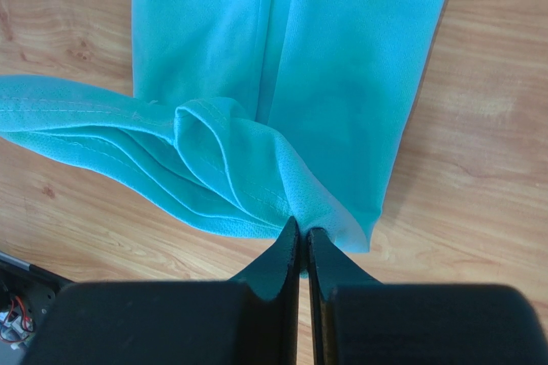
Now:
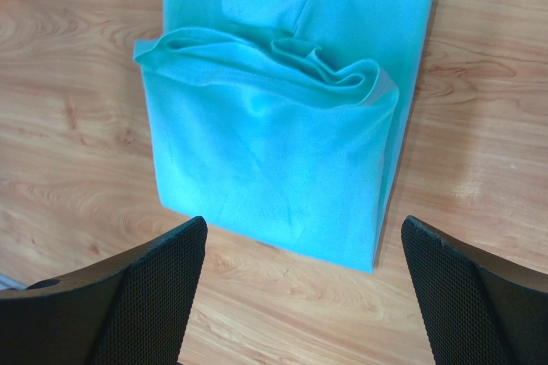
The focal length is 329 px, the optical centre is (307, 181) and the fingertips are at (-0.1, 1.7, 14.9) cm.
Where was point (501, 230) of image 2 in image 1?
[533, 155]
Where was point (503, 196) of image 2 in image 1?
[541, 114]
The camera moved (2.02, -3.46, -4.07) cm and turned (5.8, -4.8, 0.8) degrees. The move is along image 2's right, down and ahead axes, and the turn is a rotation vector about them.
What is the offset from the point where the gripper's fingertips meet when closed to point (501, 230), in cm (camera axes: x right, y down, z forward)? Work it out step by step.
Same point in image 1: (533, 155)
Lens distortion: small
With the camera's turn undone = (533, 155) rotated by (-5.8, 4.8, -0.8) degrees = (575, 184)
Disparity in x = 575 - 501 = 74 px
Pixels from centre = 575 - 307 = 268 px
Depth = (focal length * move right - pixels from centre * move ahead) / disparity = (329 * 2.02 - 268 * (-4.07)) / 74 = (664.58 - (-1090.76)) / 74 = 1755.34 / 74 = 23.7 cm
Right of the camera: about 14.1 cm
Down from the camera: about 3.6 cm
From the fingertips = (right, down, depth) - fingertips = (14.1, 3.6, 23.7) - (-0.1, 1.7, 14.9) = (14.2, 1.9, 8.8) cm
Between the fingers? no
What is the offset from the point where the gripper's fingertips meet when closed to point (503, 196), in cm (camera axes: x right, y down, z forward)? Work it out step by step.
Same point in image 1: (541, 114)
Lens distortion: small
With the camera's turn undone = (541, 114) rotated by (-5.8, 4.8, -0.8) degrees = (580, 141)
Disparity in x = 580 - 503 = 77 px
Pixels from centre = 580 - 307 = 273 px
Depth = (focal length * move right - pixels from centre * move ahead) / disparity = (329 * 2.02 - 273 * (-4.07)) / 77 = (664.58 - (-1111.11)) / 77 = 1775.69 / 77 = 23.1 cm
Right of the camera: about 14.0 cm
Down from the camera: about 1.1 cm
From the fingertips = (right, down, depth) - fingertips = (14.0, 1.1, 23.1) - (-0.1, 1.7, 14.9) = (14.1, -0.6, 8.2) cm
Between the fingers? no
